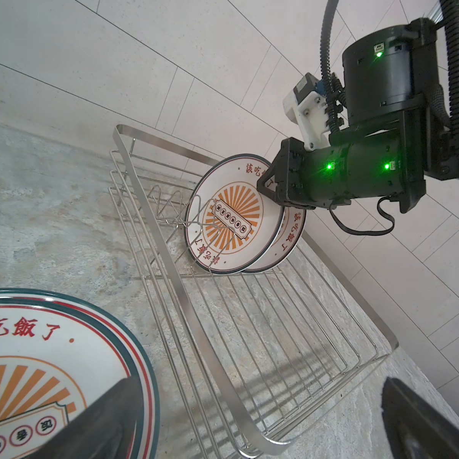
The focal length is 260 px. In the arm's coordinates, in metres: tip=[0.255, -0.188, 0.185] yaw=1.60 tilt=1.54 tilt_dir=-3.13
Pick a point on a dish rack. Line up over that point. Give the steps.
Dish rack: at (270, 345)
Going straight down, the gripper lands: below the image
Offset right in the image: about 0.132 m
Offset up in the image: about 0.210 m
Image right, in the arm's axes = (cos(yaw), sin(yaw)) = (cos(1.60), sin(1.60)) = (-0.029, 1.000)
Image up, in the arm's axes = (-sin(yaw), cos(yaw)) = (-1.000, -0.029)
Move = offset right * image right + offset up * image up = 0.132 * (-0.029, 1.000) + 0.210 * (-1.000, -0.029) = (-0.214, 0.126) m
Target = tip + move = (0.255, -0.188) + (-0.214, 0.126) = (0.041, -0.062) m
Distance to move = sqrt((-0.214)^2 + 0.126^2) = 0.248 m
Already lined up (within 0.02 m)? 0.248 >= 0.02, so no
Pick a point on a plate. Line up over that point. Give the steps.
Plate: at (231, 231)
Going straight down, the gripper lands: below the image
Offset right in the image: about 0.013 m
Offset up in the image: about 0.301 m
Image right, in the arm's axes = (cos(yaw), sin(yaw)) = (cos(1.60), sin(1.60)) = (-0.029, 1.000)
Image up, in the arm's axes = (-sin(yaw), cos(yaw)) = (-1.000, -0.029)
Move = offset right * image right + offset up * image up = 0.013 * (-0.029, 1.000) + 0.301 * (-1.000, -0.029) = (-0.301, 0.004) m
Target = tip + move = (0.255, -0.188) + (-0.301, 0.004) = (-0.046, -0.184) m
Distance to move = sqrt((-0.301)^2 + 0.004^2) = 0.301 m
Already lined up (within 0.02 m)? 0.301 >= 0.02, so no
